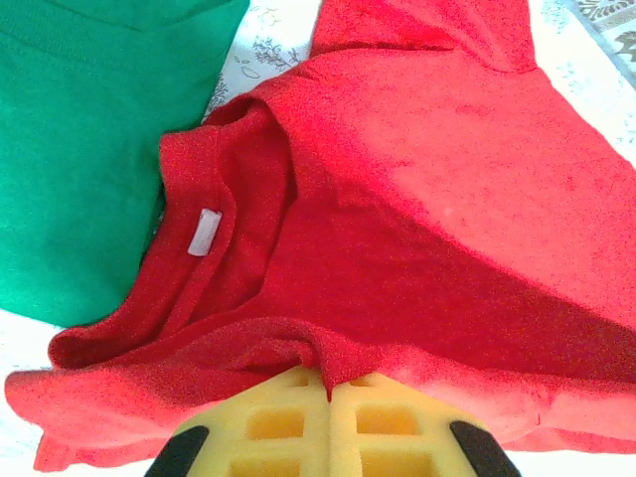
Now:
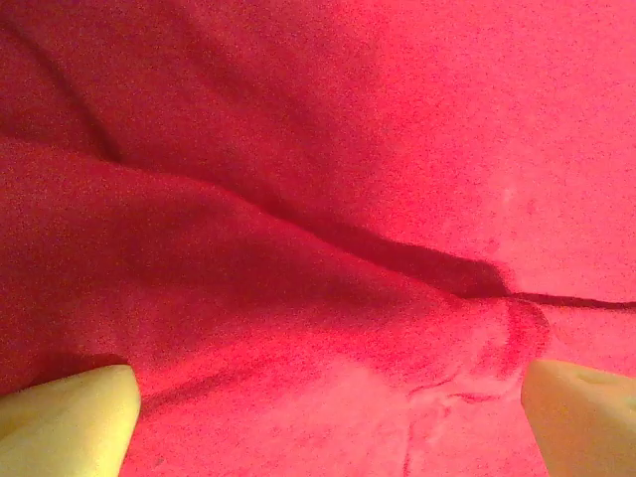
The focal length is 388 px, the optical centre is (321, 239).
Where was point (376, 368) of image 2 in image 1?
out of view
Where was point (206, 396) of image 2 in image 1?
out of view
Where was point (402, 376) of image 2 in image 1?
out of view
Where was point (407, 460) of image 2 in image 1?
out of view
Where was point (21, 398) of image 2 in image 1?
on the gripper
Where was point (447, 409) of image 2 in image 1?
out of view
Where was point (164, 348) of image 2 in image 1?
out of view
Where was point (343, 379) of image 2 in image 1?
out of view
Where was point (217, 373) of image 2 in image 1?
out of view
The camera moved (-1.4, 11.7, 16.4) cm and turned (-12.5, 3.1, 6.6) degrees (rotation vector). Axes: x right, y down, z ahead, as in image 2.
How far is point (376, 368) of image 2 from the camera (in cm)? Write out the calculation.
Match in image 1: out of view, so can't triangulate
Depth ≈ 13.0 cm
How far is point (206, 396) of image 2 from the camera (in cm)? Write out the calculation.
Match in image 1: out of view, so can't triangulate
Depth ≈ 10.8 cm
